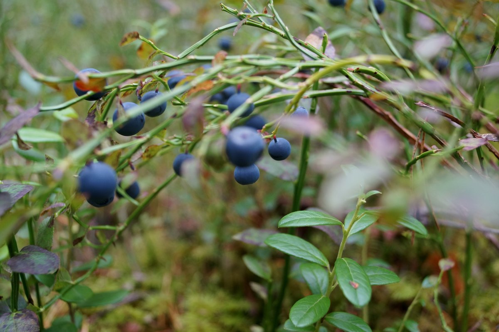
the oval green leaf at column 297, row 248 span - 18 millimeters
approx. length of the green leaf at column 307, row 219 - 16 millimeters
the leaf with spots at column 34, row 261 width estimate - 7 millimeters
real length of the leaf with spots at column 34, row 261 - 12 millimeters
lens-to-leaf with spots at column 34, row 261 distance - 115 millimeters
